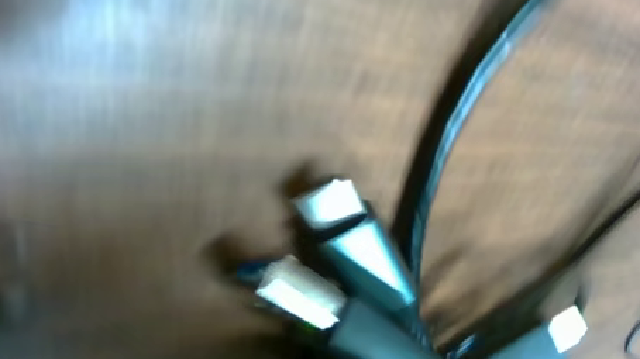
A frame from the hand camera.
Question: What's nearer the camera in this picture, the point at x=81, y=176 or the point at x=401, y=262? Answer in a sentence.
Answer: Comparing how far the point at x=81, y=176 and the point at x=401, y=262 are from the camera, the nearer is the point at x=81, y=176.

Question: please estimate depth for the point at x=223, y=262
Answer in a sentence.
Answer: The estimated depth of the point at x=223, y=262 from the camera is 67 mm.

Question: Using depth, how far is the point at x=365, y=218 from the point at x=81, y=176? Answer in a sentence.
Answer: Taking depth into account, the point at x=365, y=218 and the point at x=81, y=176 are 45 mm apart.

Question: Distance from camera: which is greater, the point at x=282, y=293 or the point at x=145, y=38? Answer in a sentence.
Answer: Between the point at x=282, y=293 and the point at x=145, y=38, the more distant from the lens is the point at x=282, y=293.

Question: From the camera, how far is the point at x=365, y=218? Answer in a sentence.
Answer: The z-distance from the camera to the point at x=365, y=218 is 79 mm.

